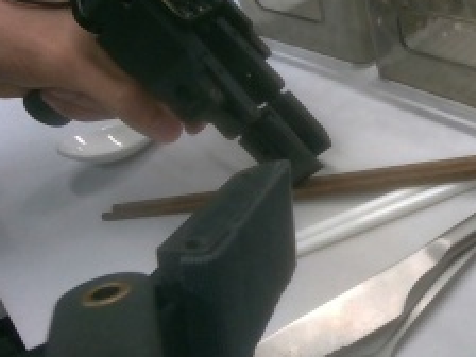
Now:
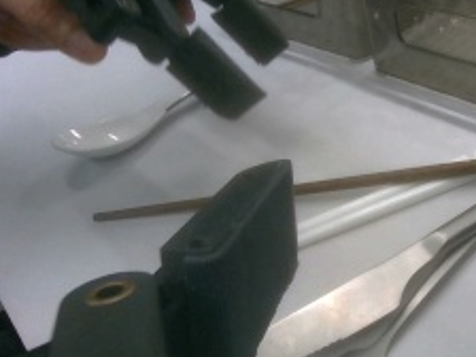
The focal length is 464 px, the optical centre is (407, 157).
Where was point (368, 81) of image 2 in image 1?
[371, 87]
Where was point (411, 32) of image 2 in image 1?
[414, 38]
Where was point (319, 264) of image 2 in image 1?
[322, 270]
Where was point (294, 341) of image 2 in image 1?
[297, 348]
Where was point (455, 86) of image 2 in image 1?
[459, 91]
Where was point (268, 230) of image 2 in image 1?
on the gripper
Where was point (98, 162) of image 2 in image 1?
[102, 168]
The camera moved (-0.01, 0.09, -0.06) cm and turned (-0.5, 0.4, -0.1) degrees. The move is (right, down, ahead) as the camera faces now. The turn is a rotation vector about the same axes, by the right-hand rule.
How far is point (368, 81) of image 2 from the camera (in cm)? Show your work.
Same point in image 1: (371, 87)
Lens distortion: small
Corrected for the turn = (371, 87) rotated by (0.5, -0.4, 0.1) degrees = (368, 83)
Shift in y = 83 - 81 = 2 px, too small to triangulate
Depth ~ 33.9 cm
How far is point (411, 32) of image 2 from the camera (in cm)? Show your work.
Same point in image 1: (414, 38)
Lens distortion: small
Corrected for the turn = (414, 38) rotated by (0.5, -0.4, 0.1) degrees = (411, 34)
Shift in y = 34 - 32 = 2 px, too small to triangulate
Depth ~ 30.1 cm
